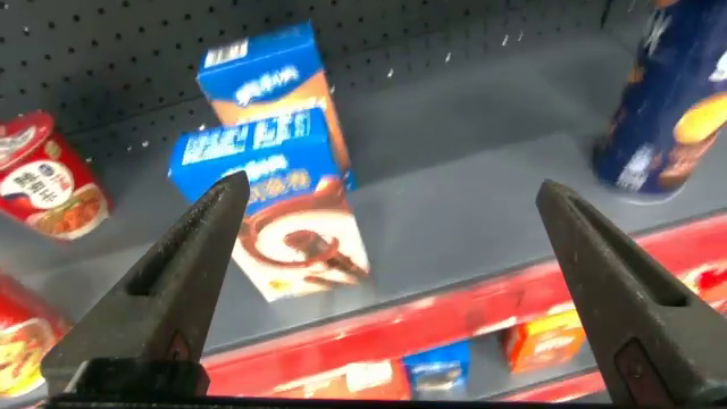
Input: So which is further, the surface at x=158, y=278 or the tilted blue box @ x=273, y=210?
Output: The tilted blue box @ x=273, y=210.
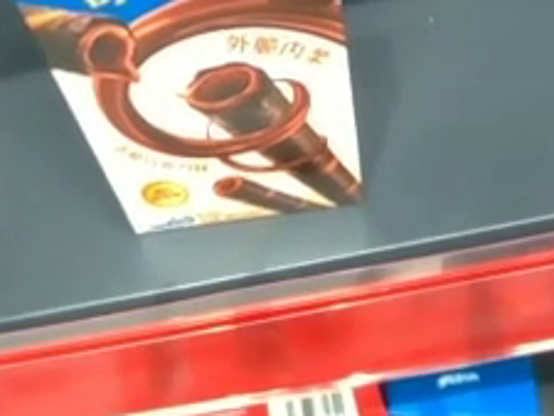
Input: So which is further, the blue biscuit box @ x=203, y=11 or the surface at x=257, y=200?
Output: The surface at x=257, y=200.
